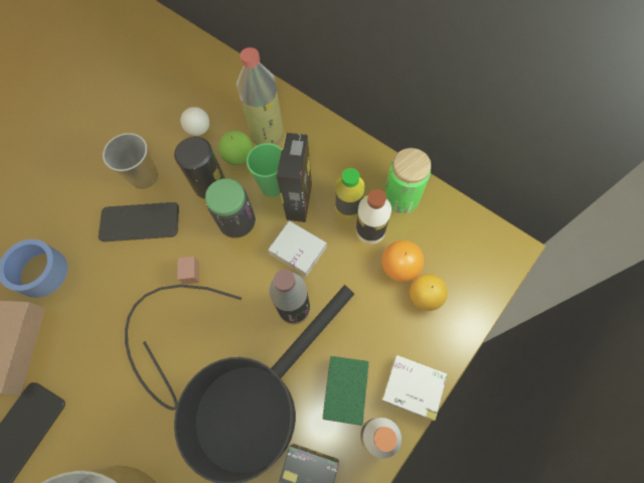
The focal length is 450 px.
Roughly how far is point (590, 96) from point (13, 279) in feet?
3.196

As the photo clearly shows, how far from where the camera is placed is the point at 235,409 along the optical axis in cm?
73.3

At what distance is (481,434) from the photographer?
869 millimetres

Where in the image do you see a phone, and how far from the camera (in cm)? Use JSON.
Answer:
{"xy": [139, 221], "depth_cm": 85.7}

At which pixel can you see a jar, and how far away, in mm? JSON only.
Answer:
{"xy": [230, 207], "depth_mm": 749}

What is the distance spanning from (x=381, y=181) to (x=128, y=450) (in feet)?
2.115

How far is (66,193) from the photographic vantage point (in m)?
0.893

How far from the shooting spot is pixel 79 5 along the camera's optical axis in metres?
1.084

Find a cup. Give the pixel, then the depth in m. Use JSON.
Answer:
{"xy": [265, 165], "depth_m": 0.860}

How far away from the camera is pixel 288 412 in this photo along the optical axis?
729 millimetres

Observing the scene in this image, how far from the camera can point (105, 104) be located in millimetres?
973

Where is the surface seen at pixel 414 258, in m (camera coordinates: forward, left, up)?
(0.757, -0.155, -0.028)

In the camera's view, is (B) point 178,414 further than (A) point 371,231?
No

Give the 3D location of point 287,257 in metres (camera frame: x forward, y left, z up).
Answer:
(0.804, 0.062, -0.028)

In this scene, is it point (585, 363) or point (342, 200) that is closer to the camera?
point (585, 363)

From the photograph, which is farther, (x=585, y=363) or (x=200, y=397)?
(x=200, y=397)

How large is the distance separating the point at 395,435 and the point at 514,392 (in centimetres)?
37.5

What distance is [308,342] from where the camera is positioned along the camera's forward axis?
67.1 centimetres

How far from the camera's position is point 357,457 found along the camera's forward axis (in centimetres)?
70.6

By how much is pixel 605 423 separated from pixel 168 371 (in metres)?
0.632
